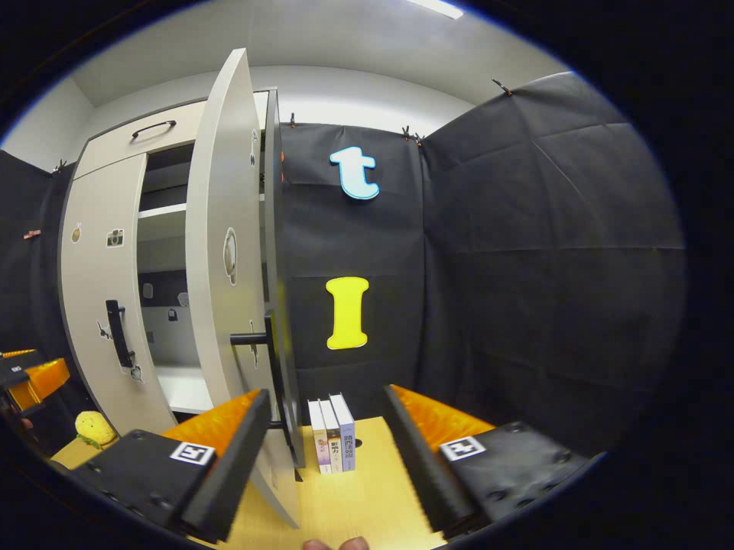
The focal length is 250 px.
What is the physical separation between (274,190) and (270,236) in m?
0.091

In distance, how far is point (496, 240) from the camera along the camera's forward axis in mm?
694

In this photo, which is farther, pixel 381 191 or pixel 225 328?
pixel 381 191

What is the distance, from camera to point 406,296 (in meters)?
1.014

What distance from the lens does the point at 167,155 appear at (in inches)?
12.42

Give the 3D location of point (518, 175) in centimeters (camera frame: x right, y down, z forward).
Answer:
(46.8, -33.1, 57.7)

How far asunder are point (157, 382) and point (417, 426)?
467 millimetres

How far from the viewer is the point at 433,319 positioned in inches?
38.67

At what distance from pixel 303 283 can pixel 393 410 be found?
2.593 feet

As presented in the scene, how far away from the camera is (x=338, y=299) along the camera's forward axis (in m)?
0.912

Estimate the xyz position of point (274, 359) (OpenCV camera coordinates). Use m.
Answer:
(-0.063, 0.067, 0.153)

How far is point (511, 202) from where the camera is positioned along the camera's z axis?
621 mm

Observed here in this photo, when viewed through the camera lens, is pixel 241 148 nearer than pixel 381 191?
Yes

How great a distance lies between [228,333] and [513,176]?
0.808 meters

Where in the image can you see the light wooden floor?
(368,489)

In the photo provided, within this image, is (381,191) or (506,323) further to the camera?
(381,191)

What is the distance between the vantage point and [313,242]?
87.4 cm

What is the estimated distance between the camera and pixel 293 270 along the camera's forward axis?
849 millimetres
